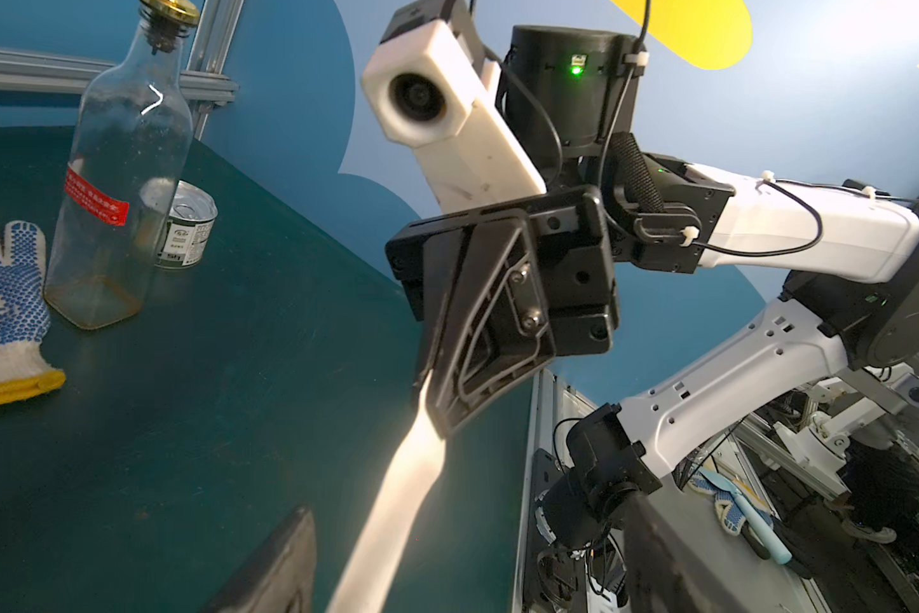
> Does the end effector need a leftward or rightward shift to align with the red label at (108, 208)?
Left, as far as I can tell.
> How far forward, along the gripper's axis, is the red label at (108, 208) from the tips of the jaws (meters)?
0.231m forward.
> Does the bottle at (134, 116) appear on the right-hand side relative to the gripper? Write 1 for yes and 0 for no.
0
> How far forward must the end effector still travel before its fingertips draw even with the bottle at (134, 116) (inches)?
Around 9.3in to go.
